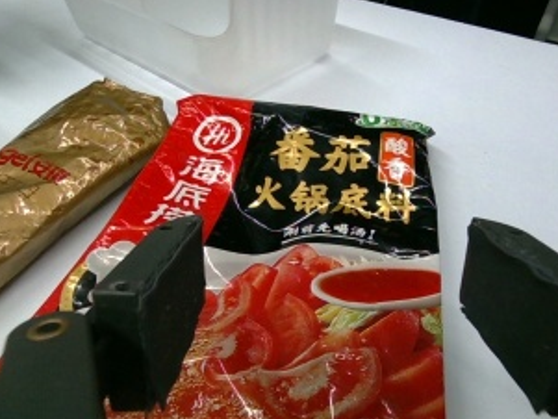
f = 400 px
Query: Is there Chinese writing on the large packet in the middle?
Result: Yes, there is.
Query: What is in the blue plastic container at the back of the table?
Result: The plastic container at the back is translucent white, not blue, and its contents can't be seen.
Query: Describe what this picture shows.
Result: A red and black food packet with tomatoes pictured on it lies on a white table between two dark gripper fingers, with a shiny gold package to its left and a translucent white plastic container behind.
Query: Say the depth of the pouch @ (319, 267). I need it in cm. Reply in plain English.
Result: Close to 15.6 centimeters.
